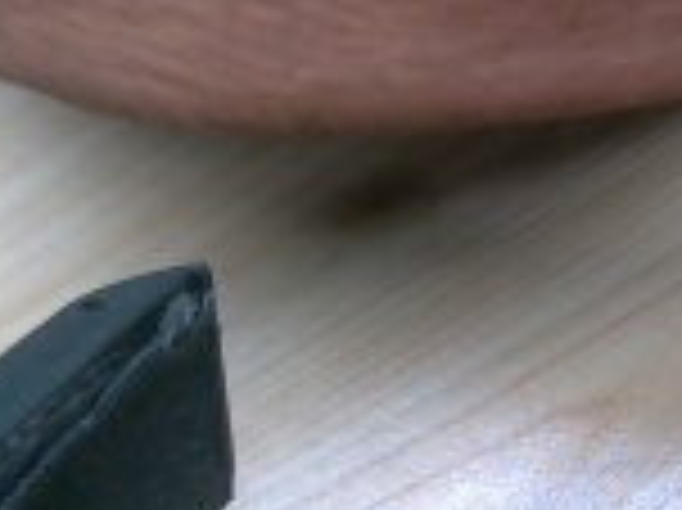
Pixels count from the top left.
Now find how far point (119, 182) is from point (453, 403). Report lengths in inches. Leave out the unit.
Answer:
3.1
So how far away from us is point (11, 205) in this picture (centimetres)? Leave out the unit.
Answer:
20.2
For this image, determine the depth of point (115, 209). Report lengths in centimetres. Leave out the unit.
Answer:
19.6
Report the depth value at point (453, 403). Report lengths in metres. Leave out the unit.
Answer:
0.160
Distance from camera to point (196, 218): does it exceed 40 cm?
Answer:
no
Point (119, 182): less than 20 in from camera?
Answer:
yes
